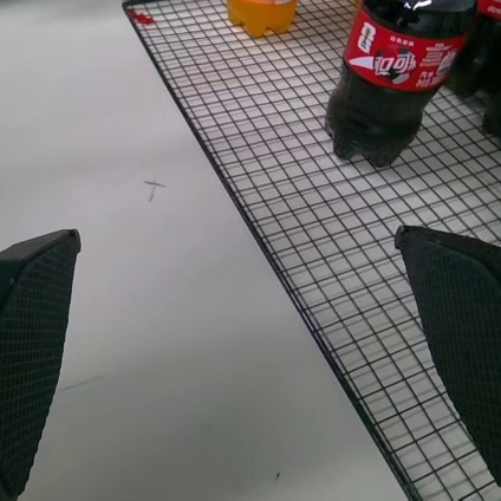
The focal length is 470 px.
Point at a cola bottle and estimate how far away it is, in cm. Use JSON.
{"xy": [411, 23], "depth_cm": 24.1}
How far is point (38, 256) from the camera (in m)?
0.079
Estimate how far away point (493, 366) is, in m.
0.070
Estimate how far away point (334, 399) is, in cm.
21.3
